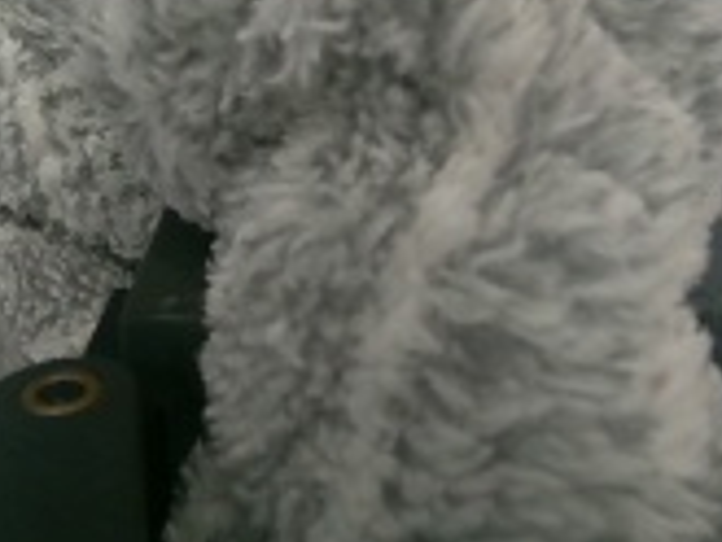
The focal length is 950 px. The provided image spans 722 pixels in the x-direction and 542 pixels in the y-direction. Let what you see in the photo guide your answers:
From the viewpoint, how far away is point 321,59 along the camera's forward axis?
0.069 metres

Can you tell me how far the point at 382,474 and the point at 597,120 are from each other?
0.028 metres

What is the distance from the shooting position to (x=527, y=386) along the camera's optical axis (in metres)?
0.063

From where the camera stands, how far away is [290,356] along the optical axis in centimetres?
6.9

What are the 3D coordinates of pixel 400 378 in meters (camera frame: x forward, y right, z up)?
(0.065, 0.003, -0.007)

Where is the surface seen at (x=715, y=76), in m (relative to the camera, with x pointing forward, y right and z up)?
(0.073, 0.027, 0.015)

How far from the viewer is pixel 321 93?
2.81 inches

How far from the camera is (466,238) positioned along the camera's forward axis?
64mm

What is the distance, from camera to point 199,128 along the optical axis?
0.079 metres

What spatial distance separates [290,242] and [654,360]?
0.027 m

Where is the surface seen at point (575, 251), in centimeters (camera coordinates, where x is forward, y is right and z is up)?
(6.3, 1.4, 0.1)

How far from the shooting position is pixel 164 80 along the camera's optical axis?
0.256 ft

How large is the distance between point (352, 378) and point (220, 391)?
0.012m

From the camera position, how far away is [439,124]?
0.222ft

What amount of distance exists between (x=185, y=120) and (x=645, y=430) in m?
0.043

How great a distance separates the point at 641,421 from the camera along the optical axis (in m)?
0.063

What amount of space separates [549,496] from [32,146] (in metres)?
0.063
